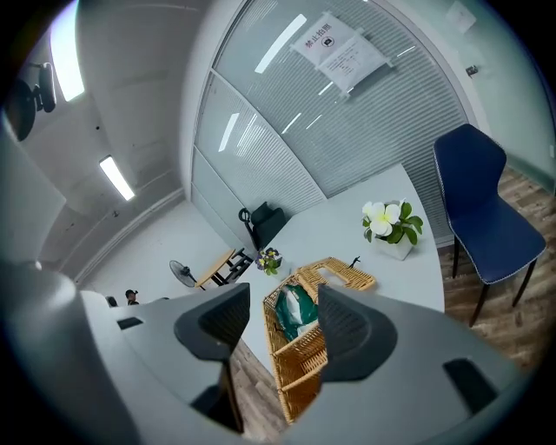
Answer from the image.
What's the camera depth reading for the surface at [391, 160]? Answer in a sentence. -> The camera sees the surface at [391, 160] at a depth of 0.60 metres.
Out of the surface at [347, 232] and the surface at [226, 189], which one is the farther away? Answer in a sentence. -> Of the surface at [347, 232] and the surface at [226, 189], the camera is farther from the surface at [226, 189].
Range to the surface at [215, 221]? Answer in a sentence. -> Relative to the camera, the surface at [215, 221] sits at a depth of 2.88 metres.
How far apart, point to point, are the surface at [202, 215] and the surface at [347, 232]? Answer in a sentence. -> The vector from the surface at [202, 215] to the surface at [347, 232] has a length of 3.74 metres.
